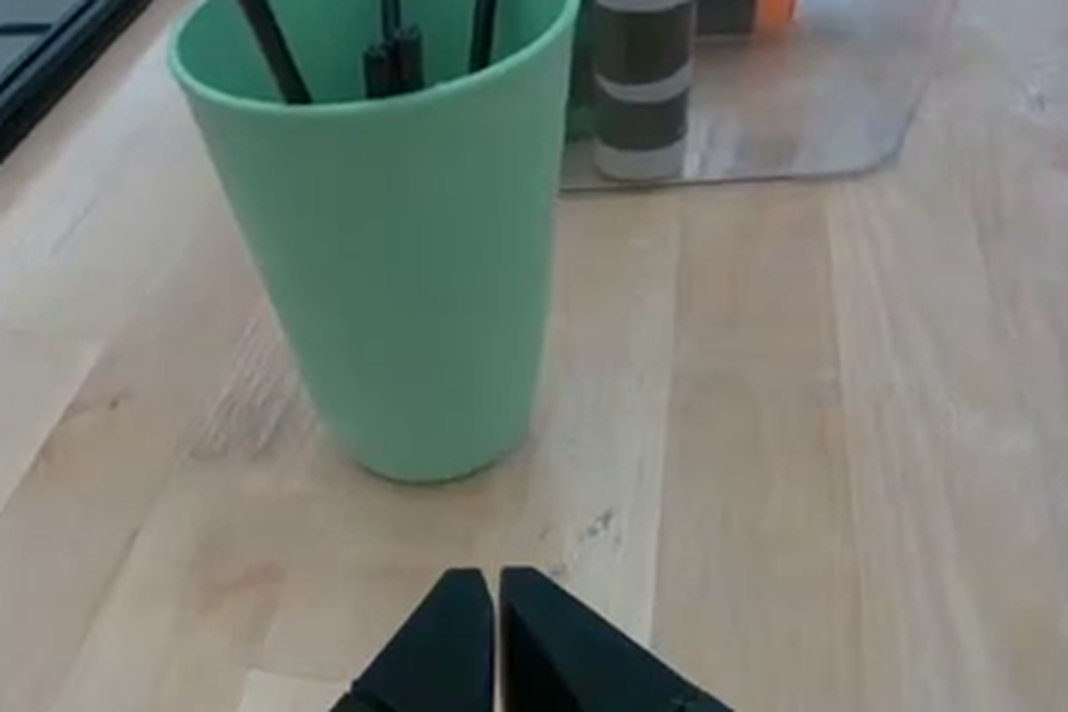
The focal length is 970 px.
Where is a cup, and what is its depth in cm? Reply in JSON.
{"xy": [384, 198], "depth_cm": 19.6}
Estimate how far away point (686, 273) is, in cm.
32.5
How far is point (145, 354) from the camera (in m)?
0.34
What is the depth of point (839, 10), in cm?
43.2
